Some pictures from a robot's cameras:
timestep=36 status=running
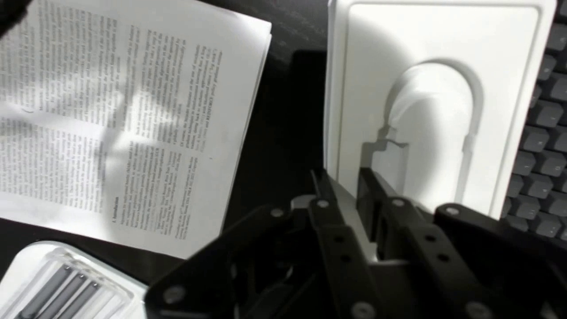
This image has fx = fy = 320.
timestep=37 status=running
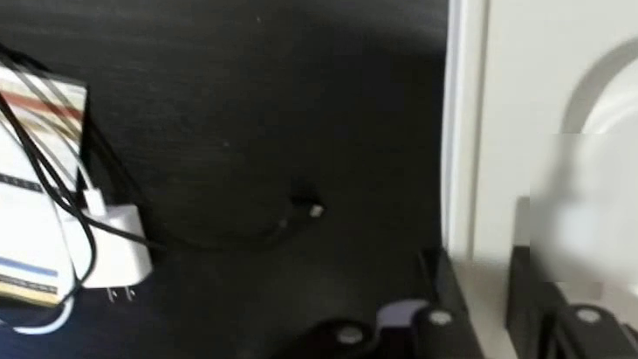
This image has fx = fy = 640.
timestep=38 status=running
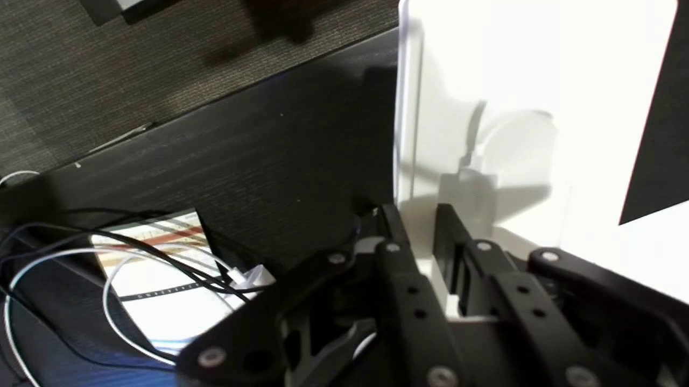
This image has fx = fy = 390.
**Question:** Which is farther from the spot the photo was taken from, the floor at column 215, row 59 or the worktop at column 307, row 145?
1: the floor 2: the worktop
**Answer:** 1: the floor

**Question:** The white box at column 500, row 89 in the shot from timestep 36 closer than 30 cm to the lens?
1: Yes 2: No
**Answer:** 1: Yes

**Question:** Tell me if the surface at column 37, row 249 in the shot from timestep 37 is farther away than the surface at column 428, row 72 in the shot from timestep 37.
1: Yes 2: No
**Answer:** 1: Yes

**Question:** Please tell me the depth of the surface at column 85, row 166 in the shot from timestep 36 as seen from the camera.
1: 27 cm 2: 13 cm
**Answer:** 1: 27 cm

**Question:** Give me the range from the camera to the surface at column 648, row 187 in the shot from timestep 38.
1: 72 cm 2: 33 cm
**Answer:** 2: 33 cm

